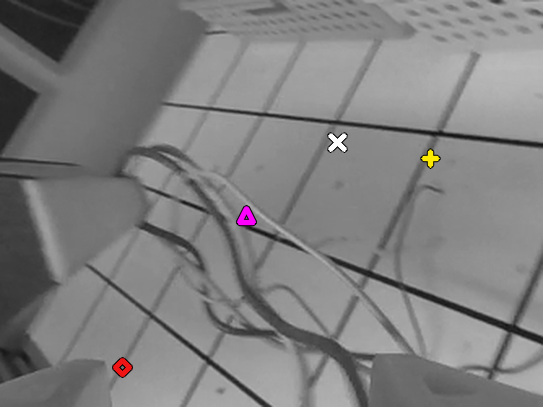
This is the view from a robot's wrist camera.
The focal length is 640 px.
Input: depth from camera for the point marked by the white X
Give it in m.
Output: 0.483
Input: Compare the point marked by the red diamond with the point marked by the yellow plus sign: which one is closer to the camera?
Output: point marked by the yellow plus sign
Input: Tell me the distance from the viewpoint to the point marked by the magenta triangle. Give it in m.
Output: 0.519
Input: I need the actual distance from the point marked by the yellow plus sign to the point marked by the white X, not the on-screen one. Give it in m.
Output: 0.090
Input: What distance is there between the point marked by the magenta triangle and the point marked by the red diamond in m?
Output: 0.165
